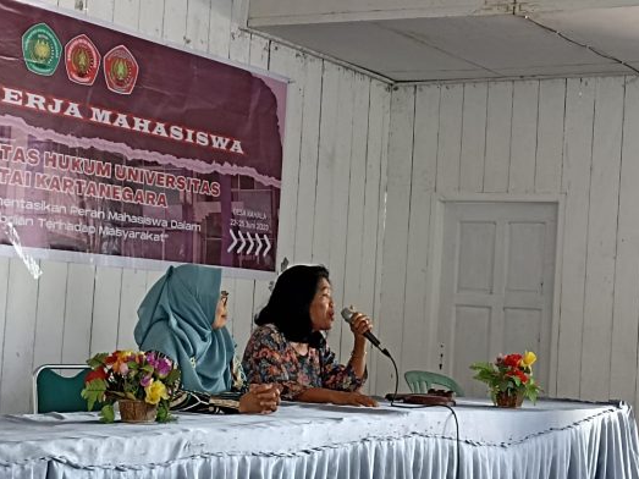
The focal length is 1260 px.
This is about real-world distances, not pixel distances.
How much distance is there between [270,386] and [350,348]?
3.96m

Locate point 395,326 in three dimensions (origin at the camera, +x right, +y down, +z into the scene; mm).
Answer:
(495, 571, 8233)

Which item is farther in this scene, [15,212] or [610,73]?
[610,73]

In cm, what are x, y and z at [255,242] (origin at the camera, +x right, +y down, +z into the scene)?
(-35, 2, 693)

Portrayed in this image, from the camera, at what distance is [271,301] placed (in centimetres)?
522

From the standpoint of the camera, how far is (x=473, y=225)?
8.07 metres

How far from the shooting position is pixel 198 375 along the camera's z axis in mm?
4748

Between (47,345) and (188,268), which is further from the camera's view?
(47,345)

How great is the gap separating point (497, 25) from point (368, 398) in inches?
103

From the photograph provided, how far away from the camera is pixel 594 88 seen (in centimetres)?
769

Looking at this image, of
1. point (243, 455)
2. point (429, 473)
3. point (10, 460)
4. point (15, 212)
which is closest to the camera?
point (10, 460)

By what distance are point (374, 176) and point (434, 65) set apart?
905 mm

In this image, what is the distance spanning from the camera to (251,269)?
6.90m

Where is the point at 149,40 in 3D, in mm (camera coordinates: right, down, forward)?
(-822, -961, 6097)

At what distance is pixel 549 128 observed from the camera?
7808 mm

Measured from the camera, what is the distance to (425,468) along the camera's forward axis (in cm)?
435

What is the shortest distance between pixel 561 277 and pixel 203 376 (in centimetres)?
353

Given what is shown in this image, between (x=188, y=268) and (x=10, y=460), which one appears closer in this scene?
(x=10, y=460)

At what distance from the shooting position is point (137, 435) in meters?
3.21

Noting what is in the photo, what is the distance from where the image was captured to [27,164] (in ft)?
17.8

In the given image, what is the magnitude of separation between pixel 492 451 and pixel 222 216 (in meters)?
2.41

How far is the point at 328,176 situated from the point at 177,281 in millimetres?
3041

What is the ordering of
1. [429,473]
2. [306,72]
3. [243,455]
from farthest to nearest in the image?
[306,72] → [429,473] → [243,455]
